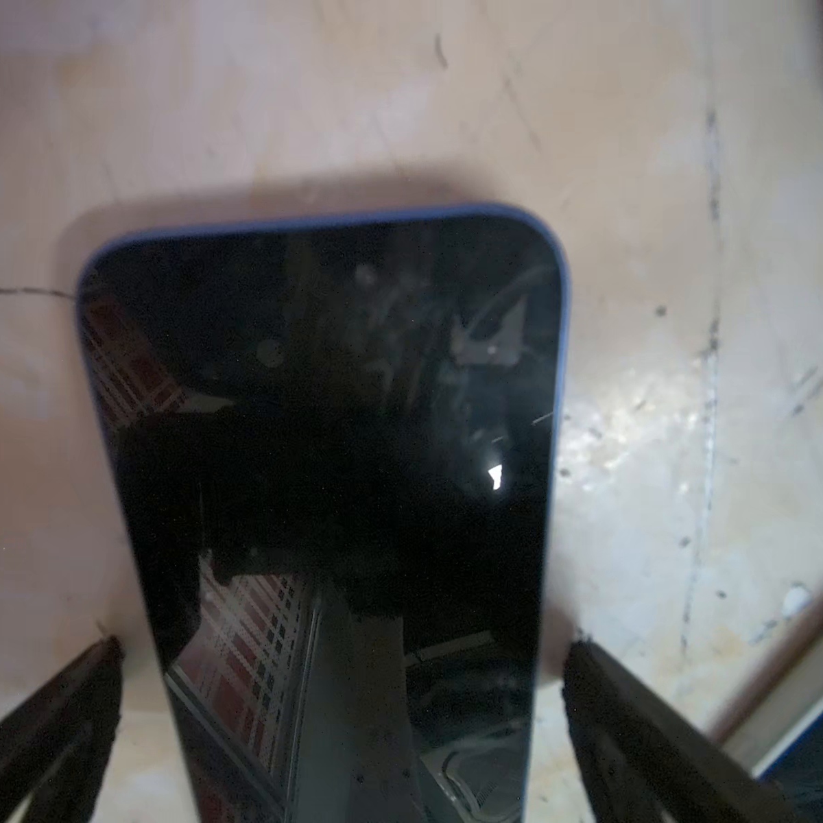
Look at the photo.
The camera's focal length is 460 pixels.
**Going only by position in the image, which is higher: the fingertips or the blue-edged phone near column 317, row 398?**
the blue-edged phone near column 317, row 398

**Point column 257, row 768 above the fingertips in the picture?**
no

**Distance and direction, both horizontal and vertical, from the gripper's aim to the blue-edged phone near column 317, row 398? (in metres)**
left by 0.003 m, up by 0.056 m

